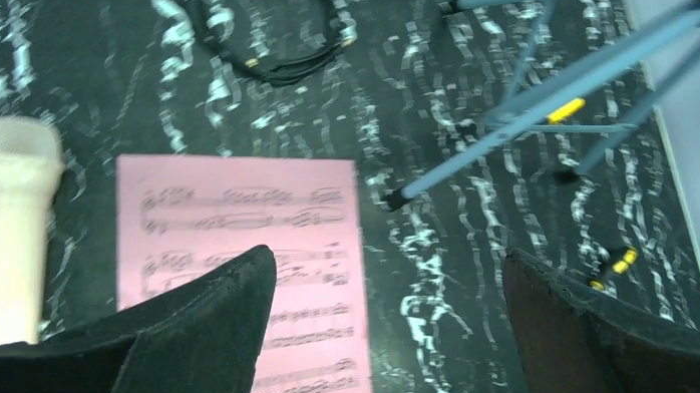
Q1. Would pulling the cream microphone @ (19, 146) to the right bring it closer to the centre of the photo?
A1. yes

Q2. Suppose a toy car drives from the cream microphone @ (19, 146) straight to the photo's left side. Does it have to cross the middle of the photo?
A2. no

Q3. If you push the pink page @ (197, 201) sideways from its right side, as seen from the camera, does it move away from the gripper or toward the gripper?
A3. away from the gripper

